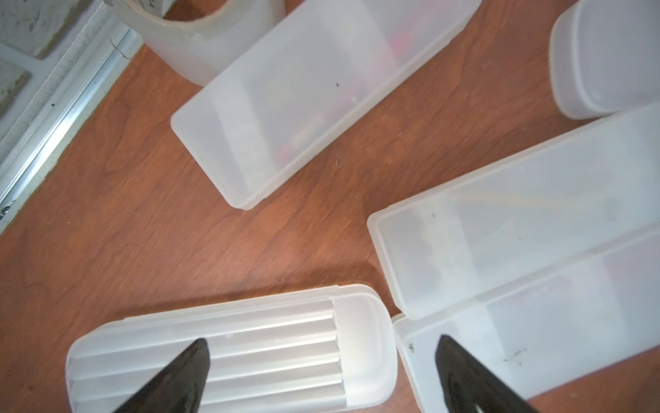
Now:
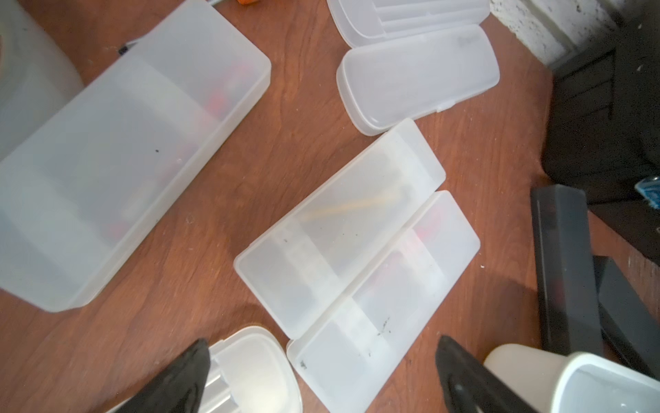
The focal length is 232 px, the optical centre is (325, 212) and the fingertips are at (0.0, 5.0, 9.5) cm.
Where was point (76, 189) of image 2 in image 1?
[264, 107]
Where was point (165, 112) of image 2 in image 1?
[351, 46]
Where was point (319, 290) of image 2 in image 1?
[450, 282]
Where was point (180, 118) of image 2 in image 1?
[363, 56]
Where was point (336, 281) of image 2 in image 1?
[473, 280]
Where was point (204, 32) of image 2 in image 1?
out of view
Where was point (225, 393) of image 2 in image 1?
[332, 333]
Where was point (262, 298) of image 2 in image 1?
[389, 264]
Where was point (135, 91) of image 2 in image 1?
[332, 19]
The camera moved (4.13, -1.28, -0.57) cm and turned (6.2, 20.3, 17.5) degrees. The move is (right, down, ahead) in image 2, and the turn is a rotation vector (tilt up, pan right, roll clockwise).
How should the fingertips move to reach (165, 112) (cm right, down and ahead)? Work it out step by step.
In image 1: (351, 46)
Lens distortion: small
Without the rotation = (351, 46) rotated by (-6.2, -20.3, -17.5) degrees = (222, 85)
Parallax in x = 222 - 165 = 57 px
Pixels from centre = 222 - 325 = -103 px
Depth = (focal length * move right - pixels from centre * move ahead) / parallax = (232 * 4.13 - (-103) * (-0.57)) / 57 = (958.16 - 58.71) / 57 = 899.45 / 57 = 15.8 cm
Right of the camera ≈ -10.9 cm
Down from the camera ≈ -6.4 cm
Offset = (right, down, depth) - fingertips = (-10.9, -6.4, 15.8) - (0.0, 5.0, 9.5) = (-10.9, -11.4, 6.3) cm
Between the fingers? no
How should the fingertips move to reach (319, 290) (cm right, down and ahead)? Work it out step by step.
In image 1: (450, 282)
Lens distortion: small
Without the rotation = (450, 282) rotated by (-6.2, -20.3, -17.5) degrees = (377, 274)
Parallax in x = 377 - 319 = 58 px
Pixels from centre = 377 - 325 = 52 px
Depth = (focal length * move right - pixels from centre * move ahead) / parallax = (232 * 4.13 - 52 * (-0.57)) / 58 = (958.16 - (-29.64)) / 58 = 987.8 / 58 = 17.0 cm
Right of the camera ≈ -0.4 cm
Down from the camera ≈ 5.3 cm
Offset = (right, down, depth) - fingertips = (-0.4, 5.3, 17.0) - (0.0, 5.0, 9.5) = (-0.4, 0.3, 7.5) cm
Between the fingers? no
